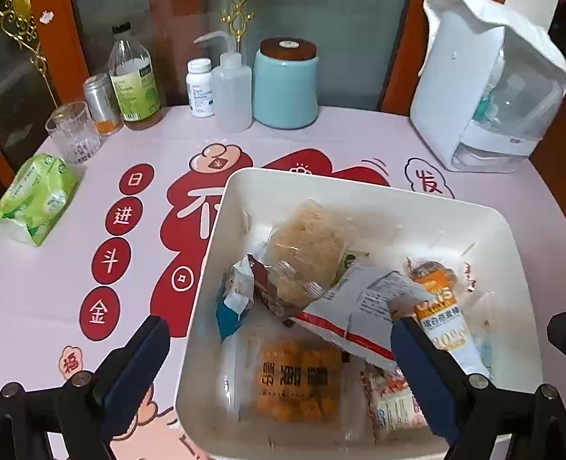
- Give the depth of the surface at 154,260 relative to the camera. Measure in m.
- Approximately 0.296 metres
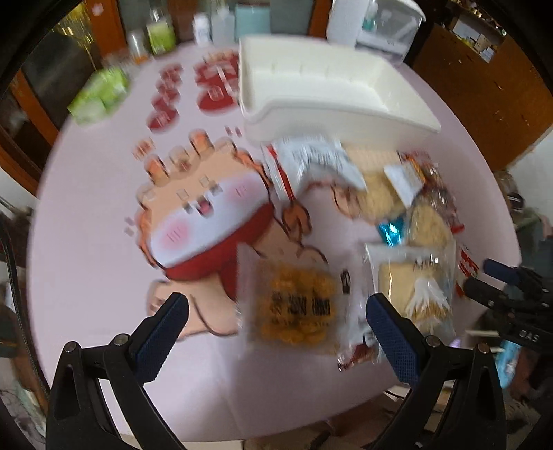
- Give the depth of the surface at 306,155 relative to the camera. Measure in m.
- Approximately 0.215 metres
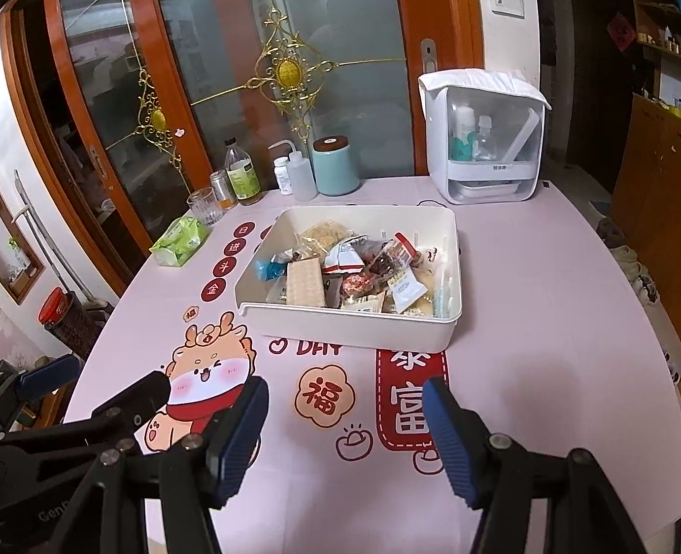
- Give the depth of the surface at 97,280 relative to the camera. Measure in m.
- Approximately 1.179 metres
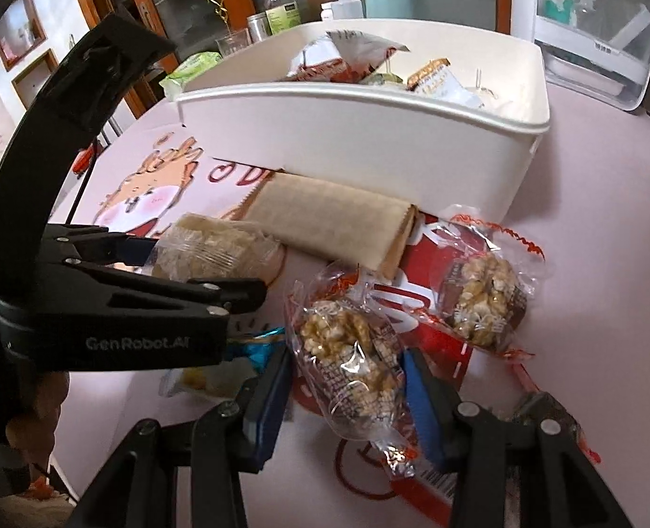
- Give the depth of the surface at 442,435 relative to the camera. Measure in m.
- Approximately 0.063 metres
